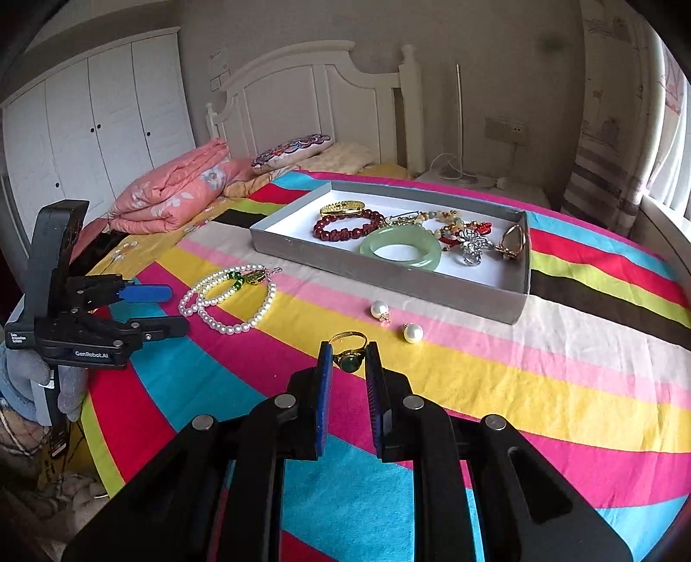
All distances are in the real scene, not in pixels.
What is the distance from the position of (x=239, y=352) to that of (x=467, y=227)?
27.8 cm

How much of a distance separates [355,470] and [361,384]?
57 millimetres

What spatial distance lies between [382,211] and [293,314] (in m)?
0.21

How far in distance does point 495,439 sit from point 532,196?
999 mm

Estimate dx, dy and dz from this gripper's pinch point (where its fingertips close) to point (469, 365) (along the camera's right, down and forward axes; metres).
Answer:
(0.081, 0.017, 0.031)

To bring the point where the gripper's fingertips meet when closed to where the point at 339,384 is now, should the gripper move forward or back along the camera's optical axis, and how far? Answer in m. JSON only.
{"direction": "forward", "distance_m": 0.035}

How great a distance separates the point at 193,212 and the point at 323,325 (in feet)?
3.50

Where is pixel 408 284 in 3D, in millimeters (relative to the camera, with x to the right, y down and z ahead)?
(50, -1, 212)

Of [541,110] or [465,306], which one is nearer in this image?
[465,306]

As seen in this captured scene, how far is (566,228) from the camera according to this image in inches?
11.26

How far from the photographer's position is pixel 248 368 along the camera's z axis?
0.18 metres

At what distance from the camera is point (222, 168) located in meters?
1.10

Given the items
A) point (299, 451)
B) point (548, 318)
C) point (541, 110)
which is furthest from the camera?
point (541, 110)

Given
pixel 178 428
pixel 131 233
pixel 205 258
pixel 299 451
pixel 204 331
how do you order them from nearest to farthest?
pixel 299 451 < pixel 178 428 < pixel 204 331 < pixel 205 258 < pixel 131 233

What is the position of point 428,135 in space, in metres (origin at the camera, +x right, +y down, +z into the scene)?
(0.342, -0.635, 0.961)

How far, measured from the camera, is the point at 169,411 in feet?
0.49

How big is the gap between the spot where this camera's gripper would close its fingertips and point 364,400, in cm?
4.3

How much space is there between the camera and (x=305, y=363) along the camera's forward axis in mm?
180

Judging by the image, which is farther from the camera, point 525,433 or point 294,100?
point 294,100

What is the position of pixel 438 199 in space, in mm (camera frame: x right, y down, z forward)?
(120, -113, 323)

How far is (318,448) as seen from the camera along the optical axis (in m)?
0.07

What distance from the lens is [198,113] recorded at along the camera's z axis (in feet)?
5.21

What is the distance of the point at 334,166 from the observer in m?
0.96

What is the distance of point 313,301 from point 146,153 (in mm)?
2267

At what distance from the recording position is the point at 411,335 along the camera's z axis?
177mm

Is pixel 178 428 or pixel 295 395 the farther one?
pixel 178 428

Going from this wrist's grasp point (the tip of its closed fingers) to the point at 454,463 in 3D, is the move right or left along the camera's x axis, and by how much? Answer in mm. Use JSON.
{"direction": "right", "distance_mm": 25}
